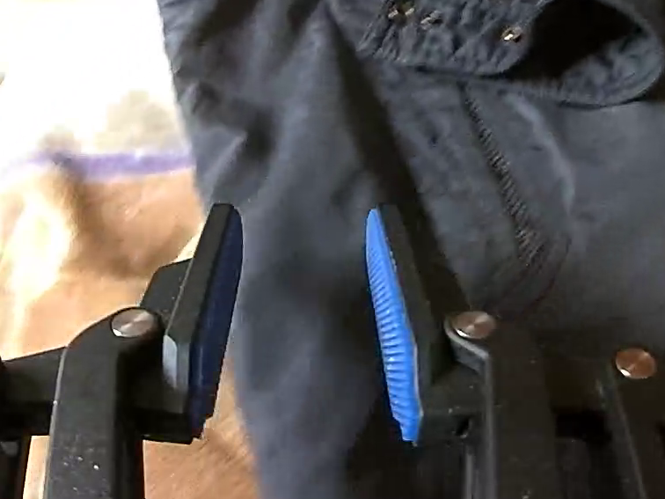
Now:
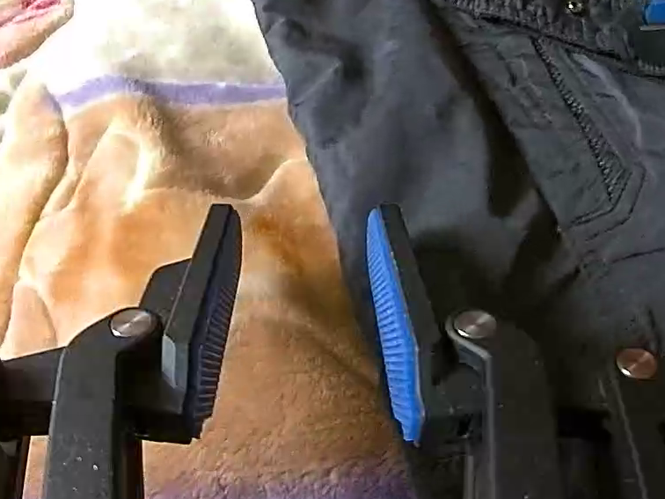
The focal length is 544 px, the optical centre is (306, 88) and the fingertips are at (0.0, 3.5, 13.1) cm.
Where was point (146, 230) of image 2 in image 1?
[53, 316]
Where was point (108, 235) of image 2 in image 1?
[20, 321]
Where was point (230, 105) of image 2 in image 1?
[145, 176]
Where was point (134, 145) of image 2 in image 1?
[48, 226]
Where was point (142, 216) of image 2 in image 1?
[50, 302]
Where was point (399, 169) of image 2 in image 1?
[290, 256]
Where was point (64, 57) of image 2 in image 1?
out of view
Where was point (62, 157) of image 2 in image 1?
out of view
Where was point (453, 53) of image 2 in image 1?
[368, 115]
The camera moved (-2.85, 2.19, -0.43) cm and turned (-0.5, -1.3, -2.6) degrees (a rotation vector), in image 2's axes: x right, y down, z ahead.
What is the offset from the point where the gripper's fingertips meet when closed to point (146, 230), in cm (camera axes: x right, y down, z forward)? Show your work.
Same point in image 1: (53, 316)
Lens distortion: too large to triangulate
Depth ≈ 14.0 cm
Right of the camera ≈ -4.3 cm
Down from the camera ≈ 3.8 cm
Offset = (right, down, depth) - fingertips = (-4.3, 3.8, 14.0) - (0.0, 3.5, 13.1) = (-4.3, 0.3, 0.9) cm
Would closing now pinch that exact spot? maybe
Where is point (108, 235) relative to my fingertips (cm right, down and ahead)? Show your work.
Same point in image 1: (20, 321)
Lens distortion: too large to triangulate
Depth ≈ 13.8 cm
Right of the camera ≈ -5.4 cm
Down from the camera ≈ 4.0 cm
Offset = (right, down, depth) - fingertips = (-5.4, 4.0, 13.8) - (0.0, 3.5, 13.1) = (-5.4, 0.5, 0.7) cm
Would closing now pinch that exact spot? no
